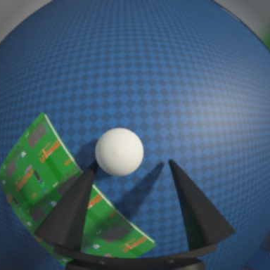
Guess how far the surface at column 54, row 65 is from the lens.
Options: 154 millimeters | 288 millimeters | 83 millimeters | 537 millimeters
154 millimeters
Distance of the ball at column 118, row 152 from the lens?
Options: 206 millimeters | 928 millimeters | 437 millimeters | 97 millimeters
97 millimeters
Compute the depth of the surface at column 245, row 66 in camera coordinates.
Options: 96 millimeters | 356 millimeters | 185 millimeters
185 millimeters
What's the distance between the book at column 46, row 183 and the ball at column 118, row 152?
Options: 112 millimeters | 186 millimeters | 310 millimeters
112 millimeters
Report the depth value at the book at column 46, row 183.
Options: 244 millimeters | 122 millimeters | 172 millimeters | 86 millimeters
122 millimeters
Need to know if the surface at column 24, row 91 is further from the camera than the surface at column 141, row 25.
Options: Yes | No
No
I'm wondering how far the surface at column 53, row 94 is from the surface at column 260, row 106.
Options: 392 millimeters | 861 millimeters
392 millimeters
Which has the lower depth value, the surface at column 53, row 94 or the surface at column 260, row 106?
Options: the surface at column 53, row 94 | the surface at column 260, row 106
the surface at column 53, row 94
